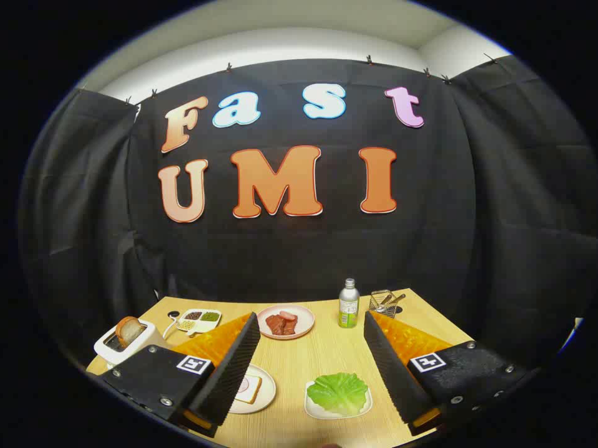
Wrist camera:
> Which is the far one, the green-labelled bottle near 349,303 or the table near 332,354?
green-labelled bottle
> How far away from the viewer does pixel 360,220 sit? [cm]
82.3
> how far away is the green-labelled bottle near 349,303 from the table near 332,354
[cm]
18.7
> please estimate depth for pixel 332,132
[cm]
79.0
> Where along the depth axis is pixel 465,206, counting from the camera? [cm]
77.3
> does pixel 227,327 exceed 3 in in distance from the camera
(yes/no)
yes
